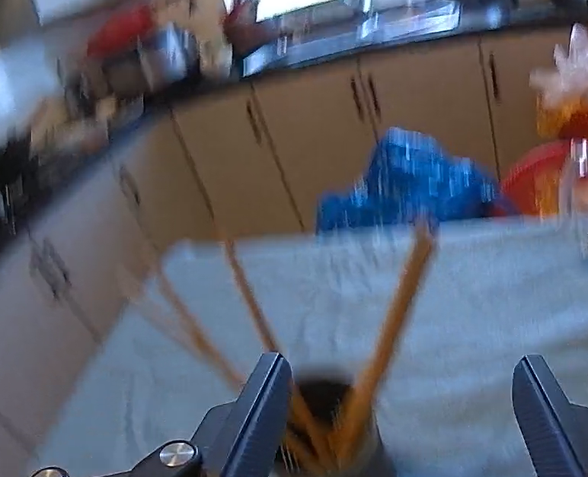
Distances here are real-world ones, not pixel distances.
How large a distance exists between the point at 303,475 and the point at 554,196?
0.75m

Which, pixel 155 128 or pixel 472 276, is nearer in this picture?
pixel 472 276

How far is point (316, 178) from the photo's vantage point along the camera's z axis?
1.61 m

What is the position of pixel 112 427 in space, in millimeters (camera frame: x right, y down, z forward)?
(-208, 200, 457)

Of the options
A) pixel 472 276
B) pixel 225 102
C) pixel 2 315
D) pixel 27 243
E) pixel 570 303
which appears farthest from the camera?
pixel 225 102

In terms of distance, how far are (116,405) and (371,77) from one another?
1.18 m

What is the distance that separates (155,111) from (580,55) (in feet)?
4.44

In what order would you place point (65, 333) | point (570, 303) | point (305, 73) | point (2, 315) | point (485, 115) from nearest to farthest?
point (570, 303), point (2, 315), point (65, 333), point (485, 115), point (305, 73)

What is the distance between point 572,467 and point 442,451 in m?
0.29

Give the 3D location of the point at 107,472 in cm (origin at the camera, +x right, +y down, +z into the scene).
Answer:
(-20.1, 23.0, 40.8)

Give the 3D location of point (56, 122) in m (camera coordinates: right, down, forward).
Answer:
(-1.008, -0.466, 1.726)

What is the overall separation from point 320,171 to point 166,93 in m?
0.65

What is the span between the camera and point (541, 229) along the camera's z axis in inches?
19.08

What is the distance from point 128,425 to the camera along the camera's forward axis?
0.45 m

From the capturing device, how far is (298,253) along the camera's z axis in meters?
0.61

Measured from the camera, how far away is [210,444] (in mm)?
87

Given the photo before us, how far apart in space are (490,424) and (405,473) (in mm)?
78

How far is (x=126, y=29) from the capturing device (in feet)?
5.92

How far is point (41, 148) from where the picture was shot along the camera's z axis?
1.57m

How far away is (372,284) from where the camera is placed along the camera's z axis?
1.679 feet

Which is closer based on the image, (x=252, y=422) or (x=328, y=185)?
(x=252, y=422)

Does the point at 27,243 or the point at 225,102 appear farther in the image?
the point at 225,102

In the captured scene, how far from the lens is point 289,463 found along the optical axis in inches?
10.34
